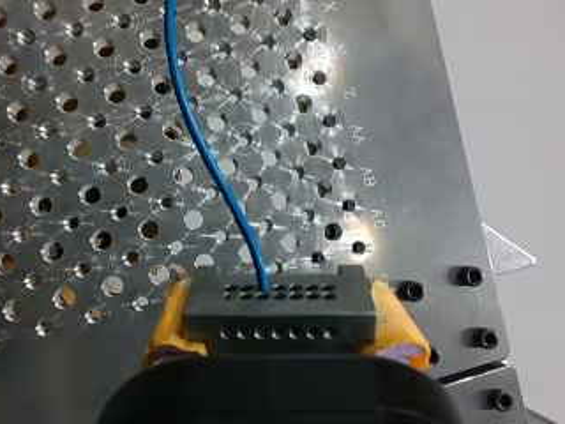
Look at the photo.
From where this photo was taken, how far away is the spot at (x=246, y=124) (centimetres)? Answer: It's 23.9 centimetres away.
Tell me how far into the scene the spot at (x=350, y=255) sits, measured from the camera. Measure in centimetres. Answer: Approximately 24.6 centimetres.
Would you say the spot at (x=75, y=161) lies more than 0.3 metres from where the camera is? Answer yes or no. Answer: no
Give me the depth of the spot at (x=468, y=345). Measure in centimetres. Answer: 25.3 centimetres from the camera.
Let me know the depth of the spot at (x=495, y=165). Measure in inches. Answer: Close to 10.8 inches.
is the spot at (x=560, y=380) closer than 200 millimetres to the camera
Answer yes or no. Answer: no
